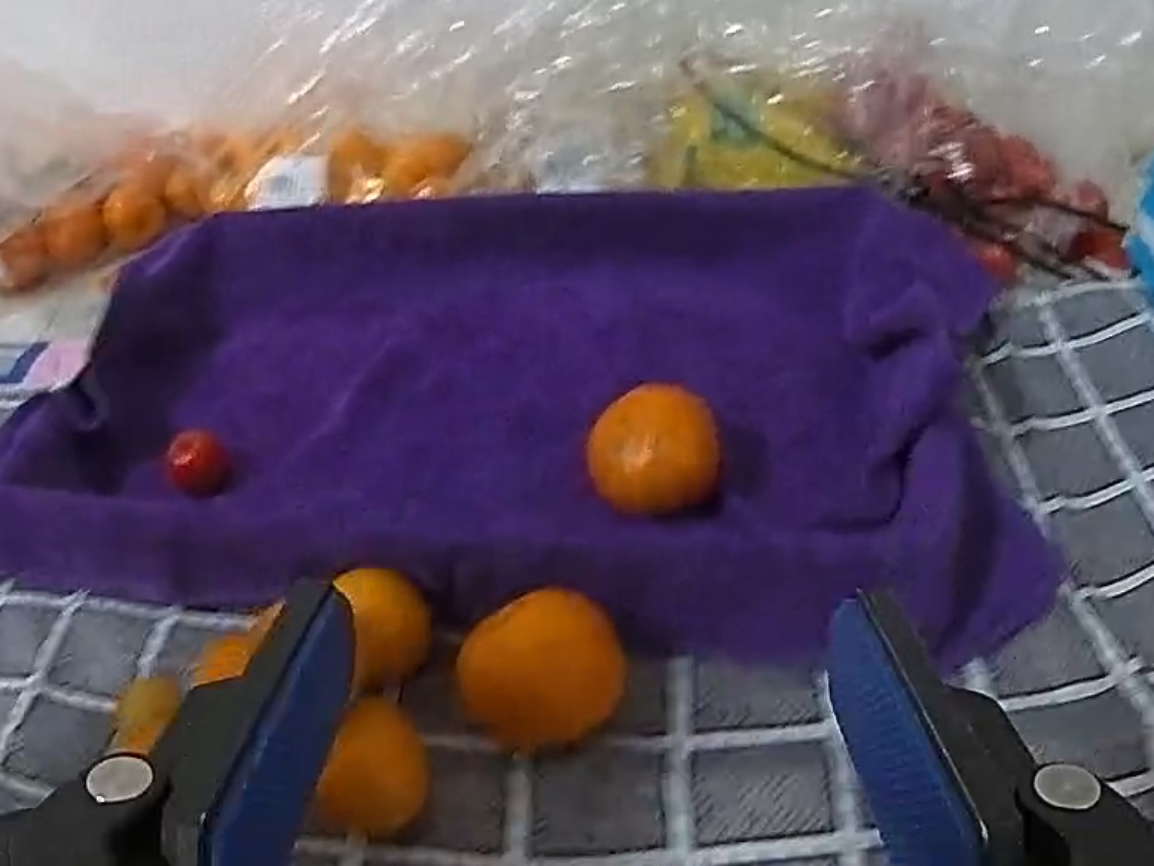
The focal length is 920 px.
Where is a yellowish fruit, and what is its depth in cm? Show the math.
Pixel: (385, 606)
Endpoints: (376, 569), (398, 682)
Size in pixels = sqrt((398 - 376)^2 + (682 - 569)^2) = 115 px
True size ≈ 3.3 cm
Depth = focal length * true size / size in pixels = 920 * 3.3 / 115 = 26.4 cm
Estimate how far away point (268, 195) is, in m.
0.48
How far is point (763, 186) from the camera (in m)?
0.42
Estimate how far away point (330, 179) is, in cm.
46.6
